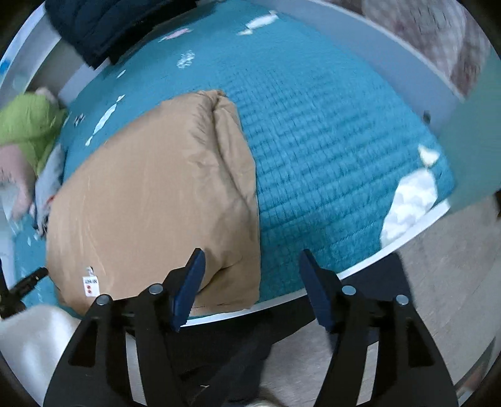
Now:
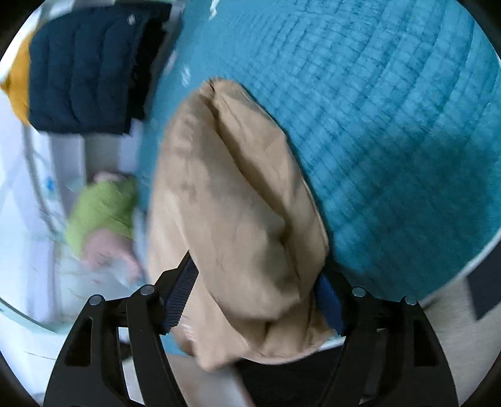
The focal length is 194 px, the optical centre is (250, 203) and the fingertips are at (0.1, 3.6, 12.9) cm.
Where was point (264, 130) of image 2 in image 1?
[245, 153]
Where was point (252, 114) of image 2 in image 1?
[241, 139]
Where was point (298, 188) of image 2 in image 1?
[253, 196]
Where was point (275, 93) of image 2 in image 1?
[259, 135]
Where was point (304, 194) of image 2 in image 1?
[255, 203]
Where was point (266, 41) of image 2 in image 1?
[273, 97]
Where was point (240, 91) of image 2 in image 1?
[237, 117]
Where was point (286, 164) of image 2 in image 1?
[252, 183]
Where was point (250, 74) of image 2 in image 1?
[248, 109]
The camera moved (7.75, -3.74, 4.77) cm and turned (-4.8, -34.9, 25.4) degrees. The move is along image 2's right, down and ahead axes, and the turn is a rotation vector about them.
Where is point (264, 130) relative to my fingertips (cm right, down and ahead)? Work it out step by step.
In image 1: (245, 153)
Lens distortion: small
Without the rotation = (245, 153) rotated by (4.8, 34.9, -25.4) degrees = (343, 105)
Disparity in x = 343 - 264 = 79 px
Pixels from centre = 343 - 250 = 93 px
Depth = (focal length × move right - pixels from centre × move ahead) / disparity = (194 × 7.75 - 93 × 4.77) / 79 = (1503.5 - 443.61) / 79 = 1059.89 / 79 = 13.4 cm
Right of the camera ≈ 1.0 cm
Down from the camera ≈ -5.4 cm
From the fingertips = (right, down, depth) - fingertips = (1.0, -5.4, 13.4) - (0.1, 3.6, 12.9) = (0.9, -9.0, 0.5) cm
Between the fingers? no
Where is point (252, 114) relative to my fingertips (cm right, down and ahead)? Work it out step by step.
In image 1: (241, 139)
Lens distortion: small
Without the rotation = (241, 139) rotated by (4.8, 34.9, -25.4) degrees = (331, 94)
Disparity in x = 331 - 252 = 79 px
Pixels from centre = 331 - 250 = 81 px
Depth = (focal length × move right - pixels from centre × move ahead) / disparity = (194 × 7.75 - 81 × 4.77) / 79 = (1503.5 - 386.37) / 79 = 1117.13 / 79 = 14.1 cm
Right of the camera ≈ 0.2 cm
Down from the camera ≈ -7.1 cm
From the fingertips = (right, down, depth) - fingertips = (0.2, -7.1, 14.1) - (0.1, 3.6, 12.9) = (0.1, -10.7, 1.2) cm
Between the fingers? no
